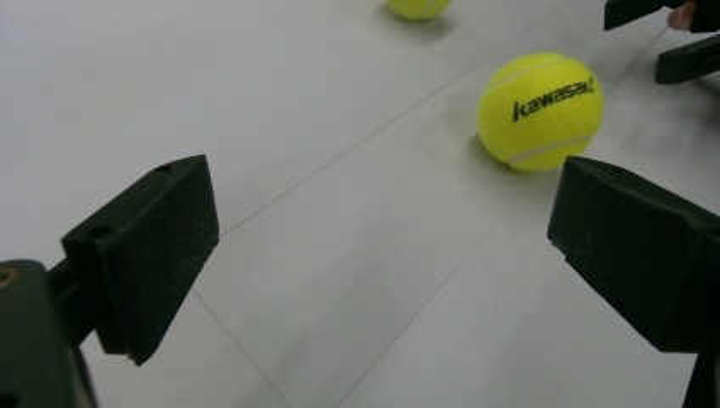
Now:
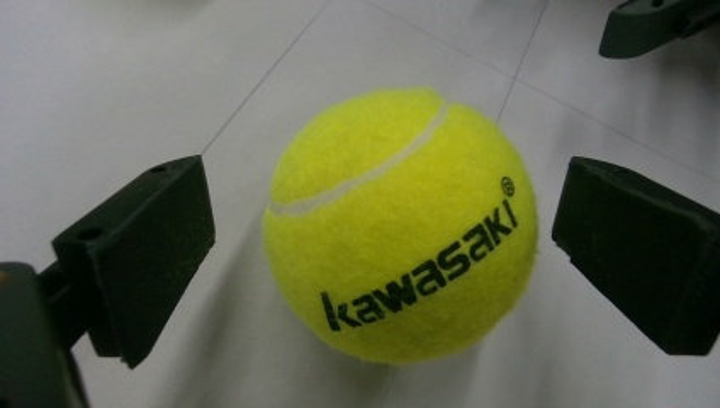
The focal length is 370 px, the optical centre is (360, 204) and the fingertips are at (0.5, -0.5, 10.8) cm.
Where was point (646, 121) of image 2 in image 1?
[691, 137]
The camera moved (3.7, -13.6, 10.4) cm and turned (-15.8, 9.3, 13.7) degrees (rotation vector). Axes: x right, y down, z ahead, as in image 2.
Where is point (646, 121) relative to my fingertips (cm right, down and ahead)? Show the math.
Same point in image 1: (691, 137)
Lens distortion: small
Corrected for the turn = (691, 137) rotated by (15.8, -9.3, -13.7) degrees = (591, -33)
Parallax in y = -33 - 121 = -154 px
Pixels from centre = -33 - 204 = -237 px
Depth = (focal length * move down - pixels from centre * move ahead) / parallax = (370 * (-13.6) - (-237) * 10.4) / (-154) = (-5032 - (-2464.8)) / (-154) = -2567.2 / (-154) = 16.7 cm
Right of the camera: about 13.1 cm
Down from the camera: about -3.8 cm
Offset = (right, down, depth) - fingertips = (13.1, -3.8, 16.7) - (0.5, -0.5, 10.8) = (12.6, -3.3, 5.9) cm
Between the fingers? no
